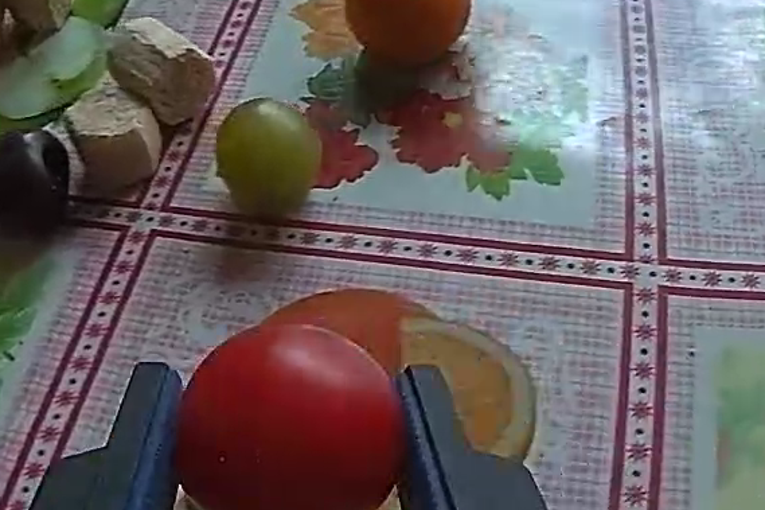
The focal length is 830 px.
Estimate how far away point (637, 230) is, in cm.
18.4
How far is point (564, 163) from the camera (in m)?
0.20
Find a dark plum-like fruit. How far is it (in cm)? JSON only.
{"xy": [22, 180], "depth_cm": 20.9}
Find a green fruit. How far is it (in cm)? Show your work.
Pixel: (268, 154)
Edges: (268, 97), (268, 215)
Size in the image = 215 - 97 = 118 px
True size ≈ 2.9 cm
Depth = focal length * true size / size in the image = 830 * 2.9 / 118 = 20.4 cm
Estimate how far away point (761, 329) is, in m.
0.16
